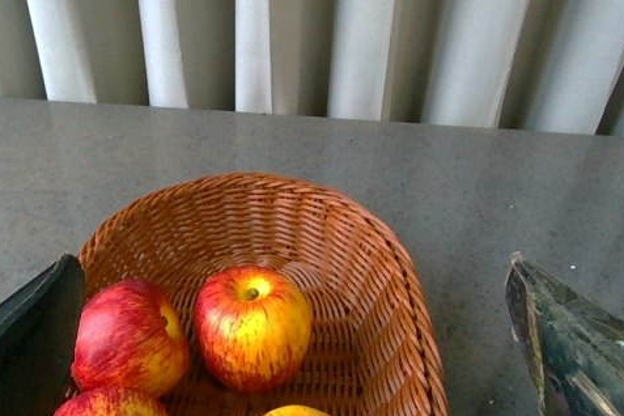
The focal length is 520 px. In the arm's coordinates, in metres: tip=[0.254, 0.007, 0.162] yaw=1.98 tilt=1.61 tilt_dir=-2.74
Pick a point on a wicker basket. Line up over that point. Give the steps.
Wicker basket: pixel (372, 363)
Going straight down, the gripper lands: below the image
Gap right in the image ≈ 0.077 m
Gap up in the image ≈ 0.150 m
Image right, in the arm's axes = (cos(yaw), sin(yaw)) = (cos(1.98), sin(1.98)) = (-0.398, 0.917)
Image up, in the arm's axes = (-sin(yaw), cos(yaw)) = (-0.917, -0.398)
Move = gap right × image right + gap up × image up = 0.077 × (-0.398, 0.917) + 0.150 × (-0.917, -0.398) = (-0.168, 0.011) m
Target = tip + move = (0.254, 0.007) + (-0.168, 0.011) = (0.086, 0.018) m
Length of the move = √((-0.168)² + 0.011²) = 0.168 m
Lined up to begin with (within 0.02 m)? 0.168 ≥ 0.02, so no
